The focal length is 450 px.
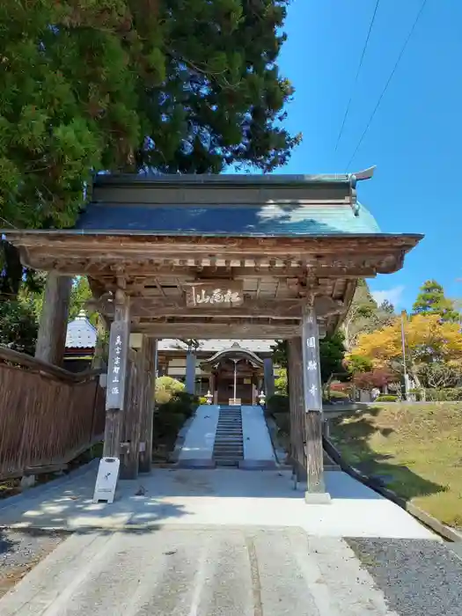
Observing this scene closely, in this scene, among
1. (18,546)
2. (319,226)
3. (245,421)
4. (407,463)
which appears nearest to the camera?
(18,546)

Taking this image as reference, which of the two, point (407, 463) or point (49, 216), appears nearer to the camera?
point (49, 216)

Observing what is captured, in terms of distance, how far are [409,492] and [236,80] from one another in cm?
945

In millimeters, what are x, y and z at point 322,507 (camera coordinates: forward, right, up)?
(6707, 1374, -2991)

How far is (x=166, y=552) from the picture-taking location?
14.4ft

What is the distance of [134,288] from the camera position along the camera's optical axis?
789cm

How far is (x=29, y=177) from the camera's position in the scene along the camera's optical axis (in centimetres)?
632

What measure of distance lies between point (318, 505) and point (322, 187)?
238 inches

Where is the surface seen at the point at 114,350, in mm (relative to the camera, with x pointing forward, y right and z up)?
(7438, -1933, -710)

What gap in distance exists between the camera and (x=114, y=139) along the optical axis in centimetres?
850

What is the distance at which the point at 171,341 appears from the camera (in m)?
31.0

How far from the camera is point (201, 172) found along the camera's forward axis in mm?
14133

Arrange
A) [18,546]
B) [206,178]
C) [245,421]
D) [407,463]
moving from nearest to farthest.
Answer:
[18,546]
[206,178]
[407,463]
[245,421]

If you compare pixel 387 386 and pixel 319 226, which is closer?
pixel 319 226

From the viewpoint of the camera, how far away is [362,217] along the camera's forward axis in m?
8.29

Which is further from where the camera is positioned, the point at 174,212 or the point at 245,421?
the point at 245,421

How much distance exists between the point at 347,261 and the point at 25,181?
16.1 ft

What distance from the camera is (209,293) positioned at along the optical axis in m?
7.77

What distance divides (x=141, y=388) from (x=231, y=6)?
27.4 ft

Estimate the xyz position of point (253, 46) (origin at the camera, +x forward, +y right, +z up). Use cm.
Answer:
(1196, 61, 701)

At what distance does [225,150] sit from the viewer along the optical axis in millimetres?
14414

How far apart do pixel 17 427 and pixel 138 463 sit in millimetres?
3315

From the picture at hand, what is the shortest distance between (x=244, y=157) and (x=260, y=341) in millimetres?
17563
